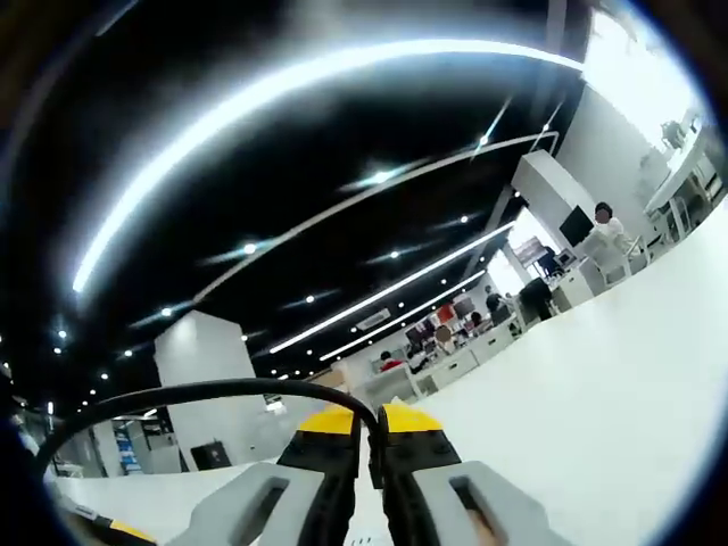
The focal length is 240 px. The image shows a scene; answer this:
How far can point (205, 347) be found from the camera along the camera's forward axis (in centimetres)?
236.3

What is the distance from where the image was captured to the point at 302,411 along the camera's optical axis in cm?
195.5

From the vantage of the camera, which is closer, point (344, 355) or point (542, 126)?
point (542, 126)

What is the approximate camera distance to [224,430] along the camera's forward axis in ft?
6.297

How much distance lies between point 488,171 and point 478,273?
2.414 meters

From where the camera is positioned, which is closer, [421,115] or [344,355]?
[421,115]

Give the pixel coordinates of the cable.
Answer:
[193,395]

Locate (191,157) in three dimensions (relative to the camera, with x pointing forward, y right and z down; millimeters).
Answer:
(1489, -1579, -1179)

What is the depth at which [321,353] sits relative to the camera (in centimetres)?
497.7

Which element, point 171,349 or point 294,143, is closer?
point 294,143

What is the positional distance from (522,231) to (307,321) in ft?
18.105

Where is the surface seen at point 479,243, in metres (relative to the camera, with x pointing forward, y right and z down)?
(4.942, 2.513, -1.002)

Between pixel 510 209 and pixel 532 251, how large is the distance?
7.718 ft

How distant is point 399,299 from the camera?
504.8 cm

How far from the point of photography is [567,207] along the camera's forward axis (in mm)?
2521

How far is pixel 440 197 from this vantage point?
3562mm

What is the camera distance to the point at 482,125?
244.6cm

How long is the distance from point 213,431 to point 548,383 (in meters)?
2.930
